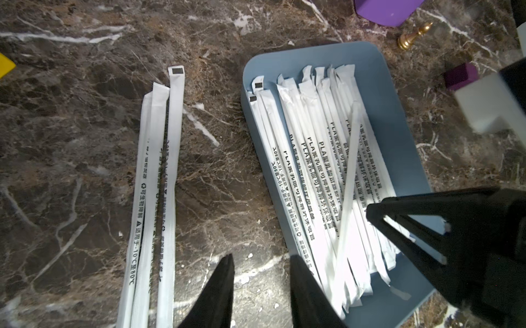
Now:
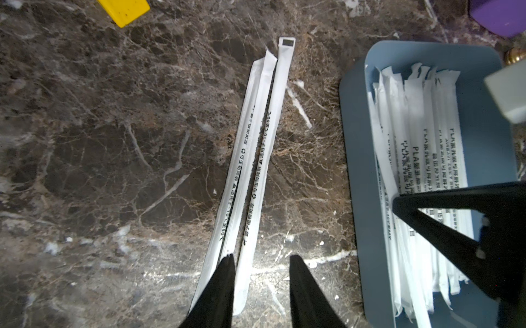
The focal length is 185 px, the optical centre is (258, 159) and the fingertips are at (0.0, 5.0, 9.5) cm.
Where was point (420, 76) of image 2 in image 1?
[317, 76]
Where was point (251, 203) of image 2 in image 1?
[162, 236]
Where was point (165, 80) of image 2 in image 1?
[44, 133]
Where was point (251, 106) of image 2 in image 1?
[146, 139]
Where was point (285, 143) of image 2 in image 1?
[193, 167]
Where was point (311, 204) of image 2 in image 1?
[232, 220]
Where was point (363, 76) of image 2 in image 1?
[244, 90]
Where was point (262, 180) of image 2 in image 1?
[170, 210]
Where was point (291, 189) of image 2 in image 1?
[208, 210]
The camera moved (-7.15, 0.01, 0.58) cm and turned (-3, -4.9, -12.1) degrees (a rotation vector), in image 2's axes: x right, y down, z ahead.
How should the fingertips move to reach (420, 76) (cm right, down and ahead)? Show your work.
Match in image 1: (317, 76)
Lens distortion: small
Corrected for the turn = (317, 76) rotated by (3, 4.9, 12.1) degrees = (355, 78)
Shift in x = 355 - 420 = -65 px
Pixels from centre = 355 - 258 = 97 px
Depth = (focal length * move right - pixels from centre * move ahead) / shift = (185 * (-7.15) - 97 * 0.58) / (-65) = (-1322.75 - 56.26) / (-65) = -1379.01 / (-65) = 21.2 cm
Right of the camera ~ 18.8 cm
Down from the camera ~ -8.9 cm
From the fingertips = (right, down, depth) - fingertips = (18.8, -8.9, 21.2) - (0.0, 5.0, 9.5) = (18.8, -13.9, 11.7) cm
Is that point where the fingertips would close? no
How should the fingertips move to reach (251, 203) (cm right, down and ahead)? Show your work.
Match in image 1: (162, 236)
Lens distortion: small
Corrected for the turn = (162, 236) rotated by (3, 4.9, 12.1) degrees = (171, 203)
Shift in x = 171 - 251 = -80 px
Pixels from centre = 171 - 258 = -87 px
Depth = (focal length * move right - pixels from centre * move ahead) / shift = (185 * (-7.15) - (-87) * 0.58) / (-80) = (-1322.75 - (-50.46)) / (-80) = -1272.29 / (-80) = 15.9 cm
Right of the camera ~ -0.6 cm
Down from the camera ~ 3.6 cm
From the fingertips = (right, down, depth) - fingertips = (-0.6, 3.6, 15.9) - (0.0, 5.0, 9.5) = (-0.6, -1.4, 6.4) cm
Is that point where the fingertips would close? no
